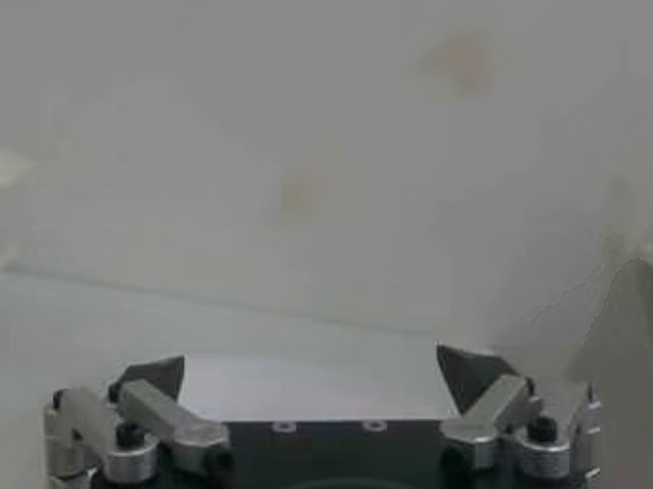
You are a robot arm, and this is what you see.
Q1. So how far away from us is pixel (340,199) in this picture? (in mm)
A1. 720 millimeters.

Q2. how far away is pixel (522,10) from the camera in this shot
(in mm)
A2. 678 millimeters.

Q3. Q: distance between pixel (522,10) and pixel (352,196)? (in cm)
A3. 27.2 centimeters.

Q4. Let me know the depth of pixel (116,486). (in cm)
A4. 14.2 centimeters.

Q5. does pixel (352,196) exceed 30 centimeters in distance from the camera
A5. Yes.

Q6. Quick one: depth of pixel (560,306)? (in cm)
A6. 77.5 centimeters.

